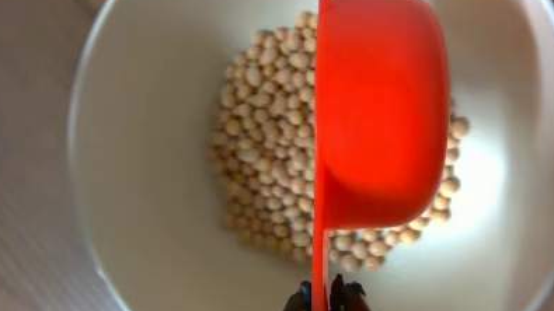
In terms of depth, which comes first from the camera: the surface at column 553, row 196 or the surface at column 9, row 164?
the surface at column 553, row 196
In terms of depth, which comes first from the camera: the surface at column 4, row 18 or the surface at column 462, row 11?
the surface at column 462, row 11
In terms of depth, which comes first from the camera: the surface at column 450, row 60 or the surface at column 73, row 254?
the surface at column 450, row 60
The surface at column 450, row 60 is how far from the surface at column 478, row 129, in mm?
30 mm
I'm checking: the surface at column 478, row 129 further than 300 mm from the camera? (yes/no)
no
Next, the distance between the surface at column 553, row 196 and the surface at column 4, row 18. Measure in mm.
337 mm
